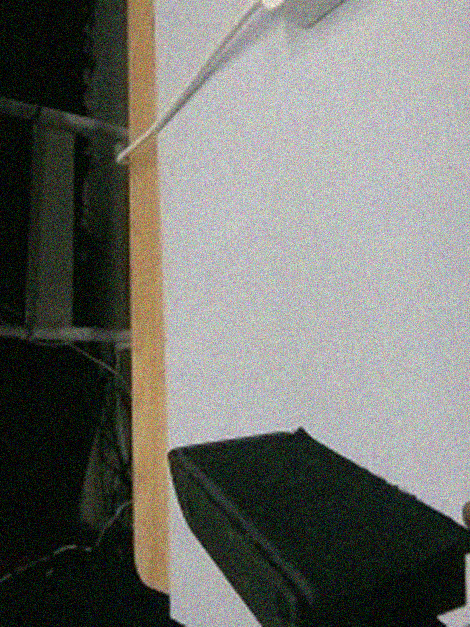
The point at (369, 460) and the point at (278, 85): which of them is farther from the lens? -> point at (278, 85)
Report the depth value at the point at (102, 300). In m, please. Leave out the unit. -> 2.325
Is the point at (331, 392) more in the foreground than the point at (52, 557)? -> Yes
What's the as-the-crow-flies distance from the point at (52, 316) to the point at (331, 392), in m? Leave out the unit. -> 1.683
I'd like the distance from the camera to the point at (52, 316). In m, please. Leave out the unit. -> 1.862
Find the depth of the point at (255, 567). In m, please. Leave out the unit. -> 0.075
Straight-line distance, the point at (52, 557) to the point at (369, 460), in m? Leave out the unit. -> 1.852
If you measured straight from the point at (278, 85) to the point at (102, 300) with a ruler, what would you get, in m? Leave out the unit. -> 2.047
